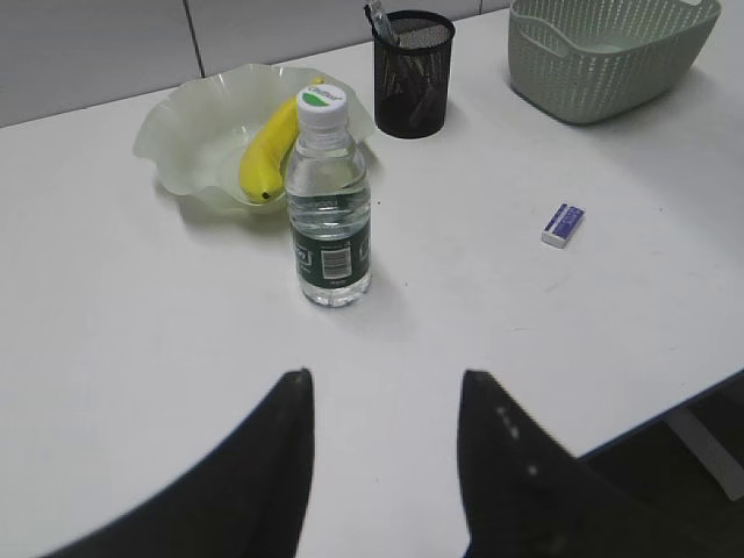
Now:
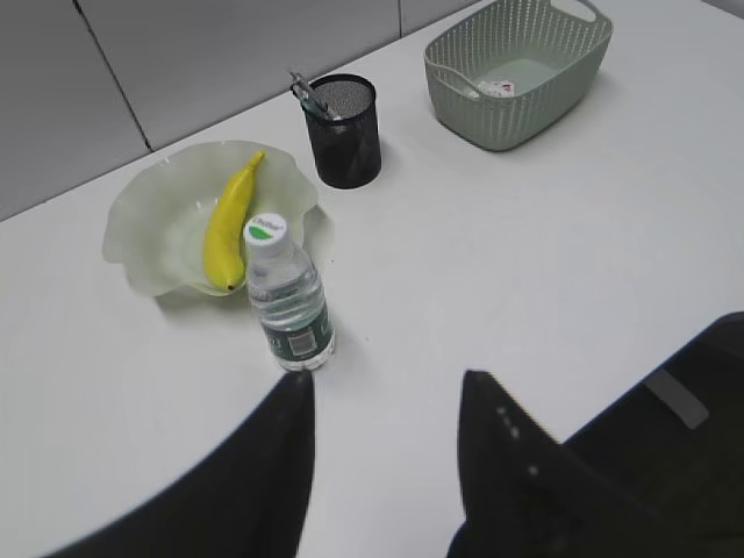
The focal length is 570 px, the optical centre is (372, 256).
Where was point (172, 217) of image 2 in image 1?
[214, 137]
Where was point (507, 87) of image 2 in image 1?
hidden
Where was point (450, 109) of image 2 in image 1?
[530, 71]
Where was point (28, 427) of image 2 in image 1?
[13, 312]
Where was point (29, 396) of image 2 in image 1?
[23, 283]
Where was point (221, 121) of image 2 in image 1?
[281, 62]
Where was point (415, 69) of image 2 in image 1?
[494, 40]
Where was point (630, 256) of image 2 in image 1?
[721, 243]
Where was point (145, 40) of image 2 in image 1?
out of view
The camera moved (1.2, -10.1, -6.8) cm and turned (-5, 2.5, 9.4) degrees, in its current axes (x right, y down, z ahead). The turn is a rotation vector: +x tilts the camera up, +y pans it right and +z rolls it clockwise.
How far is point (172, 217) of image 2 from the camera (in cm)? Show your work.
In image 1: (214, 137)
Lens distortion: small
Corrected for the turn = (214, 137) rotated by (5, -2.5, -9.4) degrees = (161, 113)
Parallax in y = 113 - 217 = -104 px
Pixels from centre = 113 - 256 = -143 px
Depth = (focal length * move down - pixels from centre * move ahead) / parallax = (570 * (-10.1) - (-143) * (-6.8)) / (-104) = (-5757 - 972.4) / (-104) = -6729.4 / (-104) = 64.7 cm
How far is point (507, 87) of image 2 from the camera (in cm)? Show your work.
In image 1: hidden, so can't triangulate
Estimated depth ~ 73.8 cm
